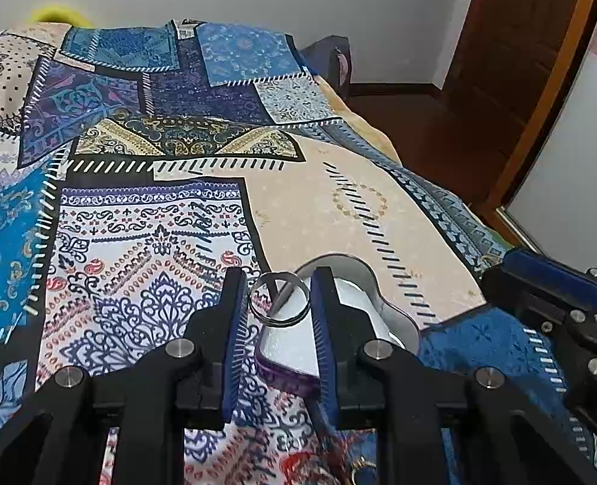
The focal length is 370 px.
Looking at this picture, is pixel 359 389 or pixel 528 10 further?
pixel 528 10

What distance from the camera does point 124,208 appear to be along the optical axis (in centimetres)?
28.6

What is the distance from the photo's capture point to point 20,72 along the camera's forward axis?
1.302 ft

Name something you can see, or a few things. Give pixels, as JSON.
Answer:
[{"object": "silver ring", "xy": [280, 301]}]

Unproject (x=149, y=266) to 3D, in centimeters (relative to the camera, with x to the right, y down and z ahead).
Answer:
(-11.0, 2.0, 25.9)

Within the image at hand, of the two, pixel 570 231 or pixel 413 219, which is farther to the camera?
pixel 570 231

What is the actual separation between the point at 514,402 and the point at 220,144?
0.356 meters

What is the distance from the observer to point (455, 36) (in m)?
1.774

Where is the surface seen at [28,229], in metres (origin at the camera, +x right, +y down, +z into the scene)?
(-0.213, -0.002, 0.236)

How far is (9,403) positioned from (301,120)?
57.8 cm

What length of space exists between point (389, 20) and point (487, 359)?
185.7 cm

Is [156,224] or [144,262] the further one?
[156,224]

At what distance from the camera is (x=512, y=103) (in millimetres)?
1565

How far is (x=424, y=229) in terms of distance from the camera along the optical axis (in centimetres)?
33.2

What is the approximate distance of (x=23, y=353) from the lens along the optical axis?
168 mm

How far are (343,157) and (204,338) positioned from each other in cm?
35.8

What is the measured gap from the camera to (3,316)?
0.634 ft

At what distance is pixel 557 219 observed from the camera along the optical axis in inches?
39.82
